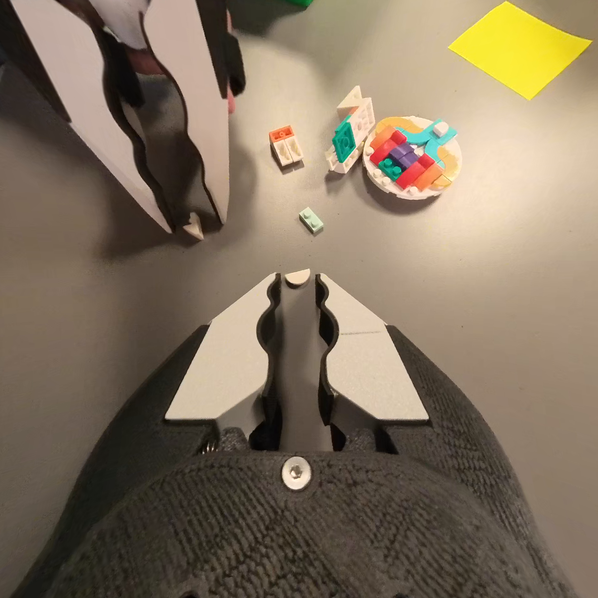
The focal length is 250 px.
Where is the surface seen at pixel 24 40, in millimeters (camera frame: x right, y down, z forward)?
(-113, -106, 103)

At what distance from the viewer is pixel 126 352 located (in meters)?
0.15

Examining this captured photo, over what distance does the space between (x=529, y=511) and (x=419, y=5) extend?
0.37 metres

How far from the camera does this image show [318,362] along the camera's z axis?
144mm

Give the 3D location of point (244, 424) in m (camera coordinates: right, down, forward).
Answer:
(-0.015, 0.034, 0.069)

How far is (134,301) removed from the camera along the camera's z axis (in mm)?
154

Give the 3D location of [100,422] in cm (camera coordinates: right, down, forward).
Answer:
(-10.8, 6.7, 13.7)

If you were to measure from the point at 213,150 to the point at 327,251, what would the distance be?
8.6cm

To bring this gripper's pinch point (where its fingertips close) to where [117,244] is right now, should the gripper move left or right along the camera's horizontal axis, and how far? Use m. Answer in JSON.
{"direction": "left", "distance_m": 0.118}

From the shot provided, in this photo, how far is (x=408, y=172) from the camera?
156 millimetres

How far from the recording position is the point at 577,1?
213 mm

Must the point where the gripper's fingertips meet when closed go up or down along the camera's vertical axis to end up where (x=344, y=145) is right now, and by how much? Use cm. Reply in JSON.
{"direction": "up", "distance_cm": 8.6}

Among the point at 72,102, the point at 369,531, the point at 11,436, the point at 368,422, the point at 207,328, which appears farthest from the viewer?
the point at 11,436

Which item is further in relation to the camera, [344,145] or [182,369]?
[344,145]

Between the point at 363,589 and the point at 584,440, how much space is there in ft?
0.56

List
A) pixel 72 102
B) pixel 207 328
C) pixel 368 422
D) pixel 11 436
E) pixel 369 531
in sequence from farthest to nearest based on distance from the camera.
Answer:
pixel 11 436 > pixel 72 102 > pixel 207 328 > pixel 368 422 > pixel 369 531

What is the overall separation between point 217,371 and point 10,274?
18.2cm

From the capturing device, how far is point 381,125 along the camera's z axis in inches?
6.68

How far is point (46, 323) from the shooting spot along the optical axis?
0.496 ft

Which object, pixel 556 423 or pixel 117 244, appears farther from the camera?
pixel 117 244

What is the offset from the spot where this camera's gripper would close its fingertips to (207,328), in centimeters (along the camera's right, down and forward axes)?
(-3.4, 2.5, -5.9)

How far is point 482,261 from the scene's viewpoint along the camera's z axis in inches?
6.19

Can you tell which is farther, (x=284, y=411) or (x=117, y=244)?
(x=117, y=244)

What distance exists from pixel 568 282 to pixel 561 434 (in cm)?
8.8

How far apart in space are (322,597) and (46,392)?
179 mm

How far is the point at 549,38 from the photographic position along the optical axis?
0.667 ft

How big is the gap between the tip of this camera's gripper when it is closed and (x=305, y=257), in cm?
1.5
